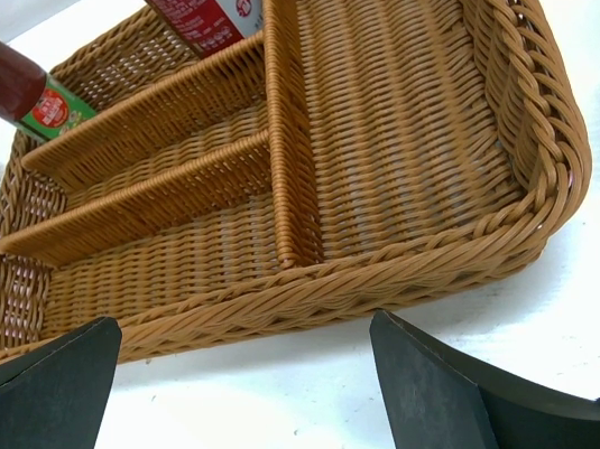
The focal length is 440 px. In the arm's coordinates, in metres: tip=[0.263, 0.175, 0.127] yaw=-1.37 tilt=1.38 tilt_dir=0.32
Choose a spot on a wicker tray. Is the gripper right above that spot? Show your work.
Wicker tray: at (382, 151)
Going straight down, the gripper lands at: (357, 382)
Gap right in the image ≈ 0.037 m
Gap up in the image ≈ 0.129 m
Image right, in the arm's axes = (cos(yaw), sin(yaw)) = (cos(-1.37), sin(-1.37)) = (0.199, -0.980)
Image up, in the arm's axes = (-sin(yaw), cos(yaw)) = (0.980, 0.199)
Move = gap right × image right + gap up × image up = 0.037 × (0.199, -0.980) + 0.129 × (0.980, 0.199) = (0.134, -0.011) m
Target = tip + move = (0.263, 0.175) + (0.134, -0.011) = (0.397, 0.164) m
Distance to move = √(0.134² + (-0.011)²) = 0.134 m
Lined up (within 0.02 m)? 0.134 ≥ 0.02, so no
